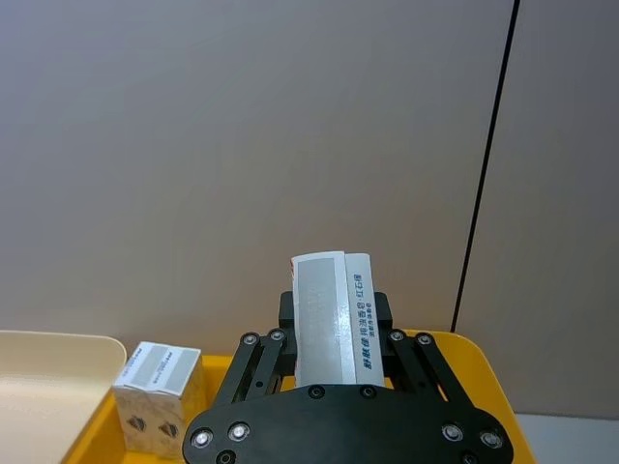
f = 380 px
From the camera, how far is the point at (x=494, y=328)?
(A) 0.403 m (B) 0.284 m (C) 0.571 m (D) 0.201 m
A
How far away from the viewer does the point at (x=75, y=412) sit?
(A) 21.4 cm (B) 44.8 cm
B
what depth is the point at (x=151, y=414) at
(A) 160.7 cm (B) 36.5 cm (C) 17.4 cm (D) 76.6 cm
B
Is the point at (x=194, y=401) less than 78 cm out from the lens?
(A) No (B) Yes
B
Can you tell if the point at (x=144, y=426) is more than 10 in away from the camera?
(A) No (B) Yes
B
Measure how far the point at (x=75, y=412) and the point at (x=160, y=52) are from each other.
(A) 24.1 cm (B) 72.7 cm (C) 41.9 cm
C
